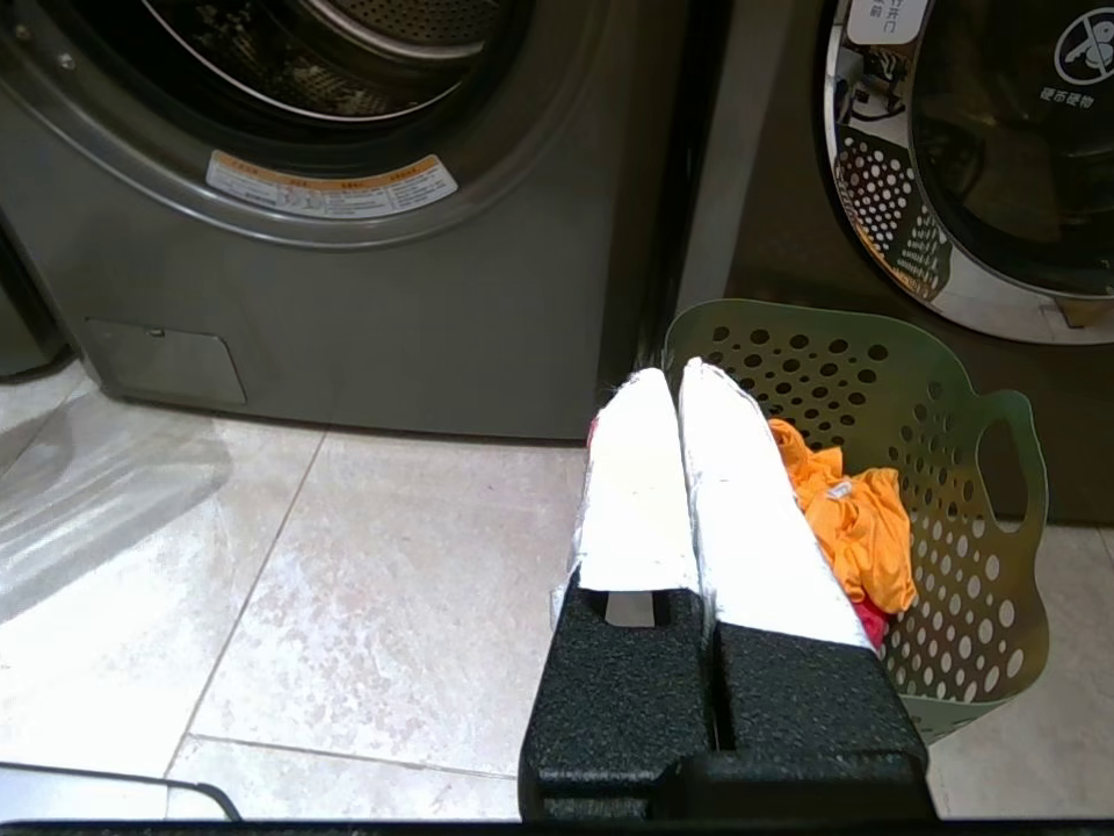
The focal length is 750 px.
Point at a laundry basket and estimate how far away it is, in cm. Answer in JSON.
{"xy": [855, 375], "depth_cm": 76.4}
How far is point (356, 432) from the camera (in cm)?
96.8
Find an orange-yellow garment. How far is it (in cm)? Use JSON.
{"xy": [855, 514], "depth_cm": 71.3}
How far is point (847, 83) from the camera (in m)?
0.584
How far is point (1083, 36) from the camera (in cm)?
54.8
